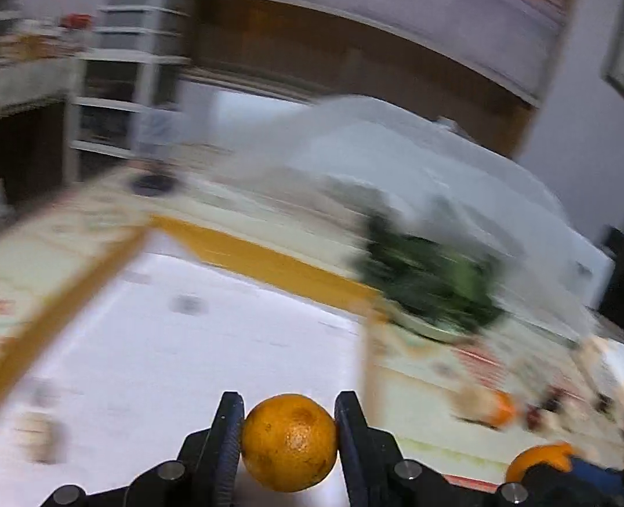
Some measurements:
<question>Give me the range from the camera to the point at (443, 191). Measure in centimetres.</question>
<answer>59.9</answer>
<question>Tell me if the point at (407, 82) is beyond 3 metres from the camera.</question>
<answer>nope</answer>
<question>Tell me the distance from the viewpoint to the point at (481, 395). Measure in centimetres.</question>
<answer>27.2</answer>
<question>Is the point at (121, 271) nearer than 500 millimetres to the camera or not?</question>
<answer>yep</answer>
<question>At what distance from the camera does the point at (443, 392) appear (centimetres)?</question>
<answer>30.8</answer>
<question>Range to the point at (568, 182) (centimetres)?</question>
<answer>133.4</answer>
